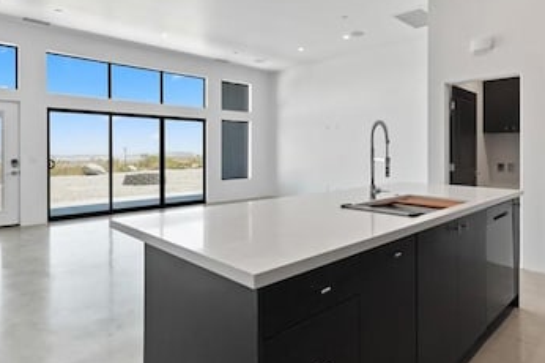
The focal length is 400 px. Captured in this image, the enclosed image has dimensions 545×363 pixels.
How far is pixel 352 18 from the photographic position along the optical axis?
592 cm

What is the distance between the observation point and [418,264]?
1726mm

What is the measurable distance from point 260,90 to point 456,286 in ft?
27.8

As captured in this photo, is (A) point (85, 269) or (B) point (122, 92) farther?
(B) point (122, 92)

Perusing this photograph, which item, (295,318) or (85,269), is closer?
(295,318)

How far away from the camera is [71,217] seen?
7.61m

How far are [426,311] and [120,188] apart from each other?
723 centimetres

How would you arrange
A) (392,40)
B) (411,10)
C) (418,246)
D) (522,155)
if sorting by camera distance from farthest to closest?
(392,40) > (411,10) > (522,155) > (418,246)

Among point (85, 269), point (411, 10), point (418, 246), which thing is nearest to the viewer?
point (418, 246)

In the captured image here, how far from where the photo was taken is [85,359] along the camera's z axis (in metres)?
2.59

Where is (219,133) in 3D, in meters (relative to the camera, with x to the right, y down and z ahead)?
(-1.13, -1.13, 9.31)

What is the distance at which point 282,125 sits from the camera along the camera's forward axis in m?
9.82

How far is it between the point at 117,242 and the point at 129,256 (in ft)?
2.93

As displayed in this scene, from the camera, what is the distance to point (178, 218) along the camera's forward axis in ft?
6.34

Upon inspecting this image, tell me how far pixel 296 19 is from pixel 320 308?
18.6ft

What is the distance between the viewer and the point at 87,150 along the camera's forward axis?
25.1 ft

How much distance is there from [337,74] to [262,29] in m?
2.27

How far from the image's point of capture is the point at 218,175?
930 centimetres

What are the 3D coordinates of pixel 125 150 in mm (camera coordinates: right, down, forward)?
(-2733, -616, 8037)

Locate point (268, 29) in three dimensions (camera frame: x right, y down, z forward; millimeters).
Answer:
(-19, -2584, 6673)

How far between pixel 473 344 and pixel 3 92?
7303mm

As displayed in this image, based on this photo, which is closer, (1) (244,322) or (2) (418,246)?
(1) (244,322)

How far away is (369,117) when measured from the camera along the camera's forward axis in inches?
300
